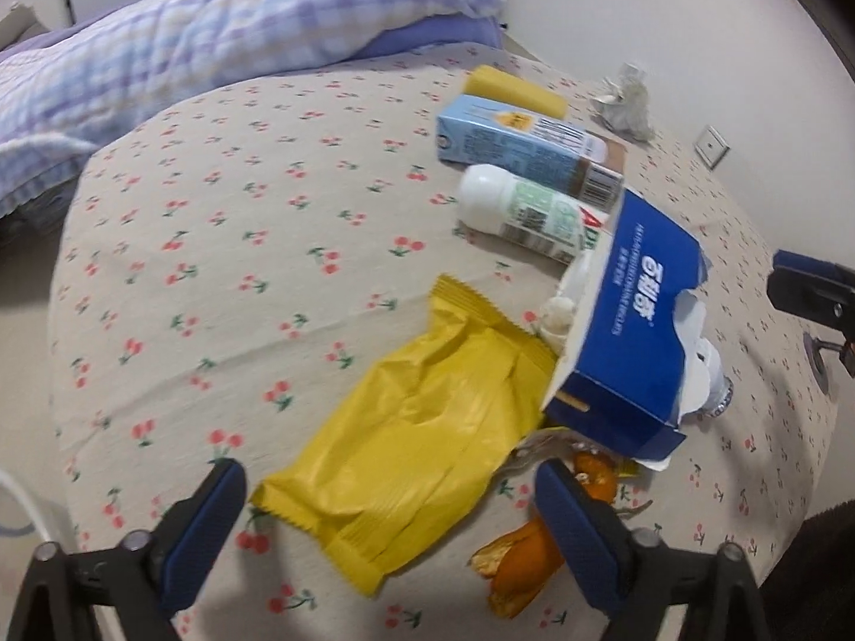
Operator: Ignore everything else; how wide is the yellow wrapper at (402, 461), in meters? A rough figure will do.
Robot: roughly 0.06 meters
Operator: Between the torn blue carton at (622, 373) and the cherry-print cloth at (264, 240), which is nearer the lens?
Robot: the torn blue carton
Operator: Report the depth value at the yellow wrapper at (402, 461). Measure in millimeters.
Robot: roughly 118 millimeters
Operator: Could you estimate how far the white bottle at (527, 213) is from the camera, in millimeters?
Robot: roughly 159 millimeters
